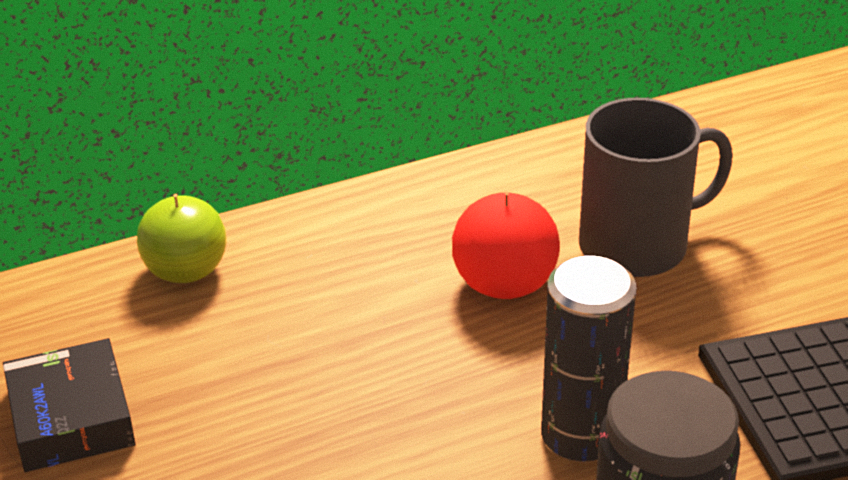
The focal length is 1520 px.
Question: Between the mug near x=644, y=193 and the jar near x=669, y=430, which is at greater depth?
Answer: mug

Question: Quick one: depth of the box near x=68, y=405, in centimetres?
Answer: 99

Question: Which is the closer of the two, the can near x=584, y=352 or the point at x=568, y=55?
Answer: can near x=584, y=352

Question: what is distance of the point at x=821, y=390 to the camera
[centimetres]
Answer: 100

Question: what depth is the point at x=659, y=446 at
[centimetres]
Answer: 82

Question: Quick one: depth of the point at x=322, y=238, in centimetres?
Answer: 117

